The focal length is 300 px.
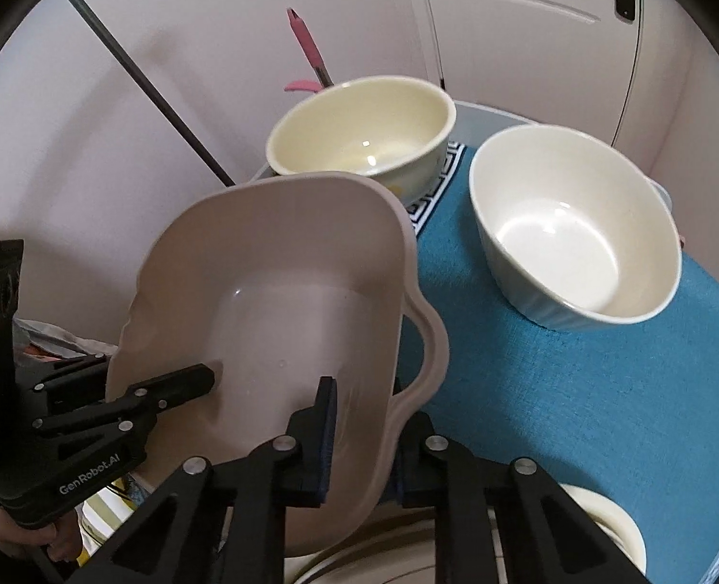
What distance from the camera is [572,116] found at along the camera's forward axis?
757 millimetres

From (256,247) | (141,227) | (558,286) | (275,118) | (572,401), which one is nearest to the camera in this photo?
(572,401)

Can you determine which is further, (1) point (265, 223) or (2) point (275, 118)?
(2) point (275, 118)

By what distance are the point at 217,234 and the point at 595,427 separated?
0.230m

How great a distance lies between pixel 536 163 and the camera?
0.127 m

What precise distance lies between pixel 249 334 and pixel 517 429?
0.157 meters

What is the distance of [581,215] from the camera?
0.134 meters

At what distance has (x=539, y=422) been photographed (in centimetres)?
11.1

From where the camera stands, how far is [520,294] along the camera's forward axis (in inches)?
4.53

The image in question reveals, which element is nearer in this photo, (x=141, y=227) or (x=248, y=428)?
(x=248, y=428)

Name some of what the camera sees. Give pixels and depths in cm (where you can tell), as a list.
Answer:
- plates [403,573]
- pink basin [284,296]: 17.4 cm

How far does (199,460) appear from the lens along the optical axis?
6.3 centimetres

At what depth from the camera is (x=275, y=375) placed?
6.22 inches

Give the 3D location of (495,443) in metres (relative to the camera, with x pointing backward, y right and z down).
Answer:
(-0.113, 0.063, 0.069)

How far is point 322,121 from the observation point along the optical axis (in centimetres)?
17.9

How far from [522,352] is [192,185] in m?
0.663

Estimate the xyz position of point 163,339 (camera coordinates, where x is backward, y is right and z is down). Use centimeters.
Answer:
(-14.8, -11.8, 2.7)

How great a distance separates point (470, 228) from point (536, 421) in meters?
0.110
